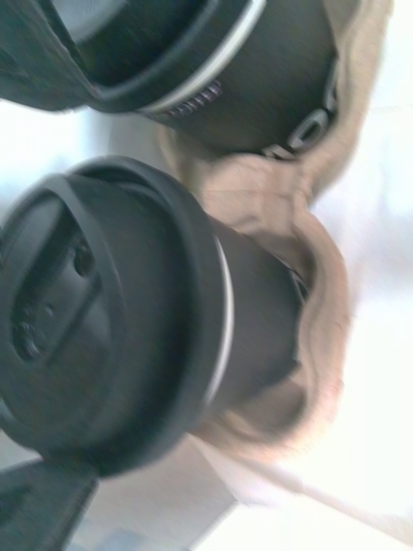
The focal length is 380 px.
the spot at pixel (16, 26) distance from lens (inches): 2.6
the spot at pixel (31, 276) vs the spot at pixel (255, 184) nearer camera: spot at pixel (31, 276)
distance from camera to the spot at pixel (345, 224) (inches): 6.8
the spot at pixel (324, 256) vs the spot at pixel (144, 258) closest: spot at pixel (144, 258)
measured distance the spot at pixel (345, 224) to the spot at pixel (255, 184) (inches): 1.8
